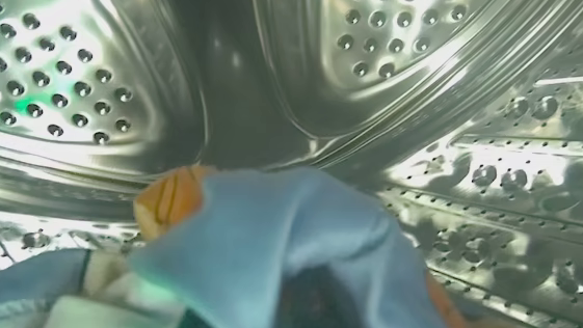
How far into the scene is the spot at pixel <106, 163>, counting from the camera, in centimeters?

About 29.3 cm

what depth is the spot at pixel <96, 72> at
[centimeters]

About 26.6 cm

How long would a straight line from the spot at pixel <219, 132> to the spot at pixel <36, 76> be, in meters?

About 0.101 m

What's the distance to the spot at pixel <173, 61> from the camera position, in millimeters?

About 265 mm

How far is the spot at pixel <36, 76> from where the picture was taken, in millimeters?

About 263 mm

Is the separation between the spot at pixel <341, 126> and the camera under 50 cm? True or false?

True

